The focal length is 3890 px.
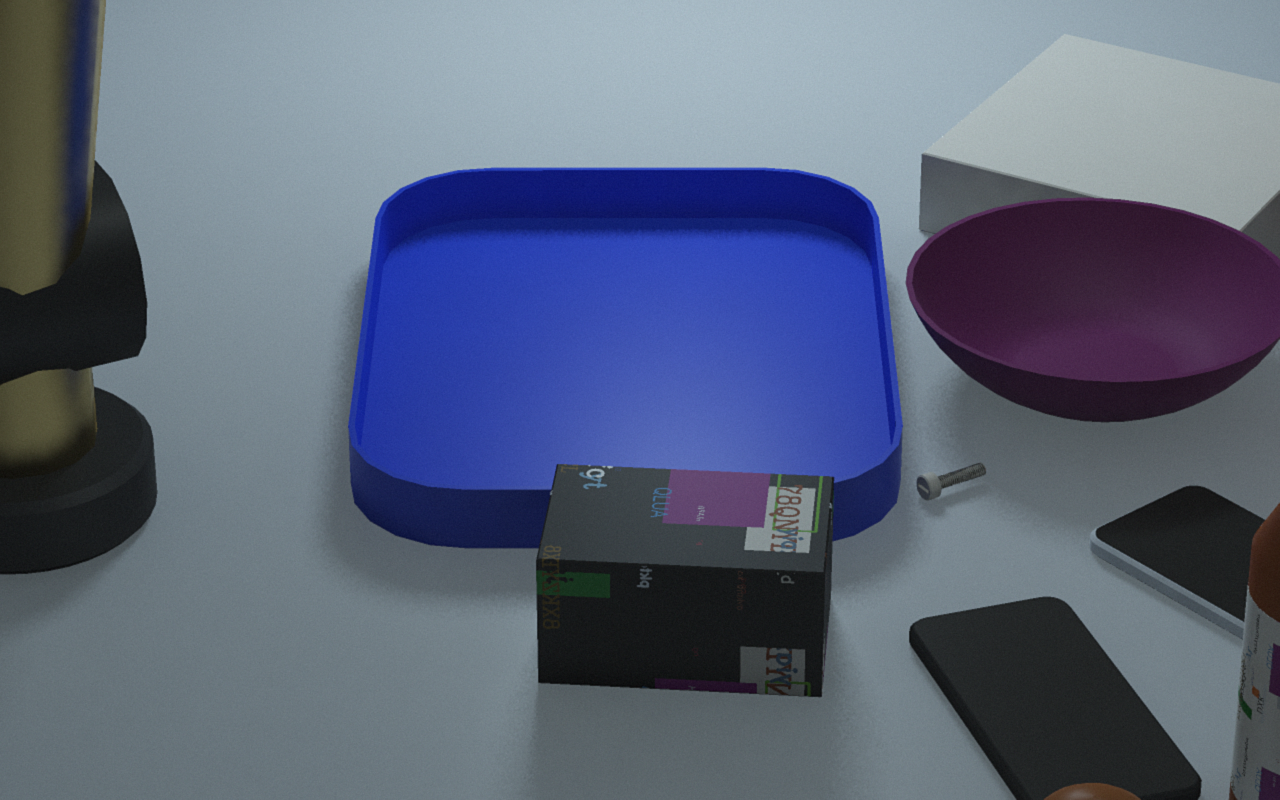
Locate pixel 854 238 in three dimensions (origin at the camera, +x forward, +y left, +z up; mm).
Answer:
(1879, -103, 78)

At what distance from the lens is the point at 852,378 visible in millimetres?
1765

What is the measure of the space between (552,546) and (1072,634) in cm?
21.5

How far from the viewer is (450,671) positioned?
1.56 metres

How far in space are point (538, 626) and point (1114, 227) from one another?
0.42 meters

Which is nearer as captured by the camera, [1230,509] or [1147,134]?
[1230,509]

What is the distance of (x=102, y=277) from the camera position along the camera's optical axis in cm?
159.2

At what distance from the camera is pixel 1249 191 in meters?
1.84

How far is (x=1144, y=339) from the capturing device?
5.886 feet

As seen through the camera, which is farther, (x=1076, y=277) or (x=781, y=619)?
(x=1076, y=277)

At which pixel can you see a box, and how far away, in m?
(685, 580), 1.525 m

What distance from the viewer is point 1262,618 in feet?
4.64

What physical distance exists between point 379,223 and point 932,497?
0.33 meters

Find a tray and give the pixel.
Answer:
(618, 342)

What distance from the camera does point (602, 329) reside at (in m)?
1.80

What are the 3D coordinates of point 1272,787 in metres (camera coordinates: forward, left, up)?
(1.441, -0.234, -0.143)

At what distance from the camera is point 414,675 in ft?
5.12

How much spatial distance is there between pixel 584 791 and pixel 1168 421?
0.38 meters

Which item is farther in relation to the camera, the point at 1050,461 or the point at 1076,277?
the point at 1076,277
